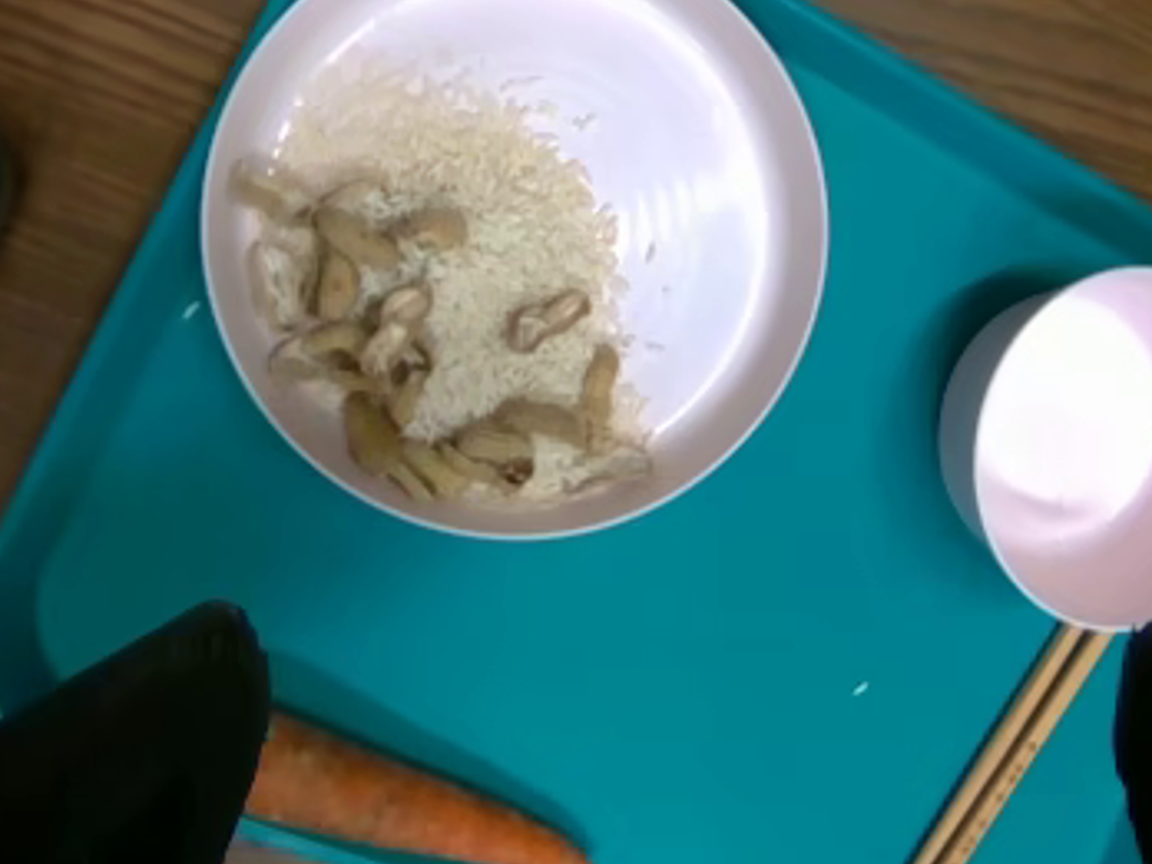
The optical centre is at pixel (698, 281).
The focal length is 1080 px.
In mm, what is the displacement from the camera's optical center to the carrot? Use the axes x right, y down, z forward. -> (-102, 147, 307)
